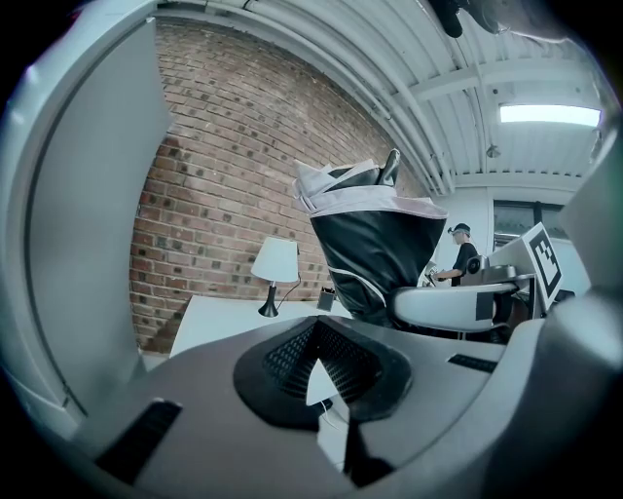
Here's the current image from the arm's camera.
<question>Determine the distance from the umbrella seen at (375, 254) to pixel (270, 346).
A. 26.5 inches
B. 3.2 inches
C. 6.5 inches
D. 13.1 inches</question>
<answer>B.</answer>
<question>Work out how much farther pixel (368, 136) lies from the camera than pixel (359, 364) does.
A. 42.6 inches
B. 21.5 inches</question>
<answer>A.</answer>
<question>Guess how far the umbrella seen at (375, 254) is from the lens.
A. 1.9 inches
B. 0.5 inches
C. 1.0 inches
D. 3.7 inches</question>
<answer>D.</answer>
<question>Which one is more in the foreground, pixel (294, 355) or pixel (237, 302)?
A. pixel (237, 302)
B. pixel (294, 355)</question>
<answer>B.</answer>
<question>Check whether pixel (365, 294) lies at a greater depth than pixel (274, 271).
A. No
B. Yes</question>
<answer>A.</answer>
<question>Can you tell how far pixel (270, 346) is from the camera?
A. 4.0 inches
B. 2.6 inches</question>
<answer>B.</answer>
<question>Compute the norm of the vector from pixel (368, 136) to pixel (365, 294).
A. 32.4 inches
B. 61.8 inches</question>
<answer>B.</answer>
